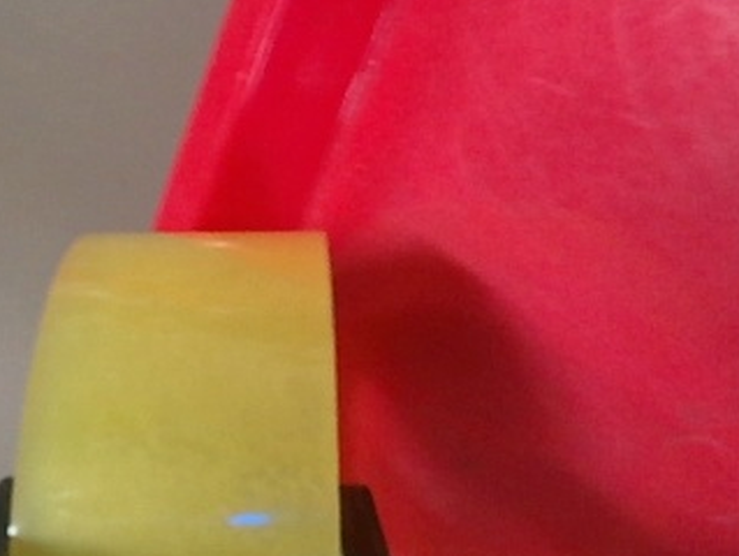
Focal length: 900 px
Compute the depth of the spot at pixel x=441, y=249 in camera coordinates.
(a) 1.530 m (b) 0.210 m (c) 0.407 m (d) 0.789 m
b

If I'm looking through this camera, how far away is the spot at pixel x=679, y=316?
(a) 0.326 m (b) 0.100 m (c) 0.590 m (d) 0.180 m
d

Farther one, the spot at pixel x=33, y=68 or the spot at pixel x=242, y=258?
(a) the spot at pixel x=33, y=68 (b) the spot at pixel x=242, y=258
a

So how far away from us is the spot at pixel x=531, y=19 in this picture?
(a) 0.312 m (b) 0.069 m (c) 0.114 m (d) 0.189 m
d

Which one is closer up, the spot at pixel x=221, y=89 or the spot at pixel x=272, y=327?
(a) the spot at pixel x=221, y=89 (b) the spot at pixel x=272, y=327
b

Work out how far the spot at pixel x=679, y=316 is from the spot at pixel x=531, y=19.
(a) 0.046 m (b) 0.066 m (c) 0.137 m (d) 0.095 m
b

